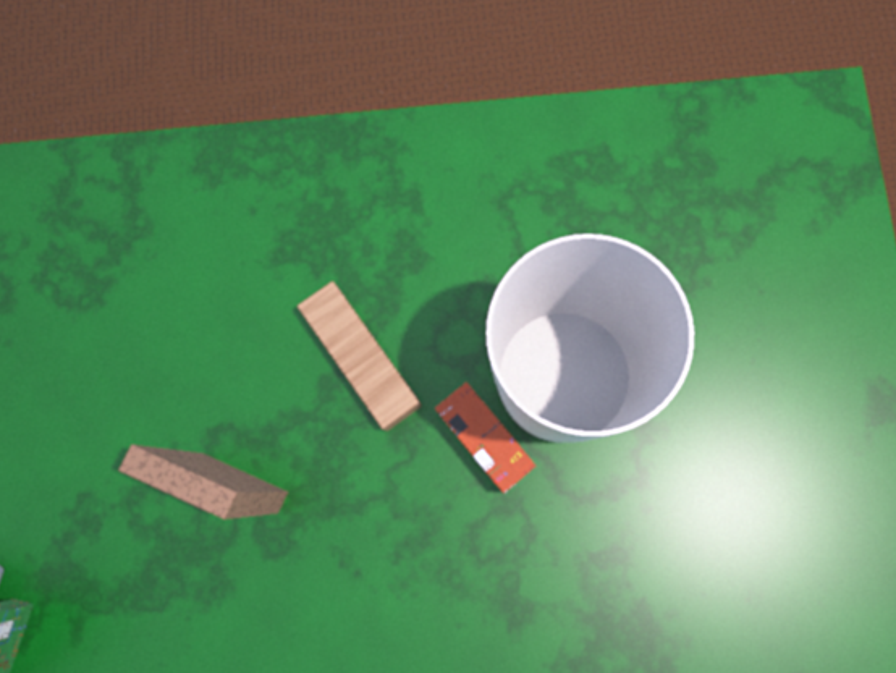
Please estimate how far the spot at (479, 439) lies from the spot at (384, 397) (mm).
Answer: 91 millimeters
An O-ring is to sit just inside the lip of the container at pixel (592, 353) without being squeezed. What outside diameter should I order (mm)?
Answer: 127 millimeters
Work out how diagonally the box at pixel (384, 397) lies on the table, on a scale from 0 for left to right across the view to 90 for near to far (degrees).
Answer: 54 deg
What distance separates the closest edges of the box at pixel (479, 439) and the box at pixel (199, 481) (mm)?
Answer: 148 millimeters
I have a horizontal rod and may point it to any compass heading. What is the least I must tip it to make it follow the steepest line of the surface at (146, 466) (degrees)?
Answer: 0 deg
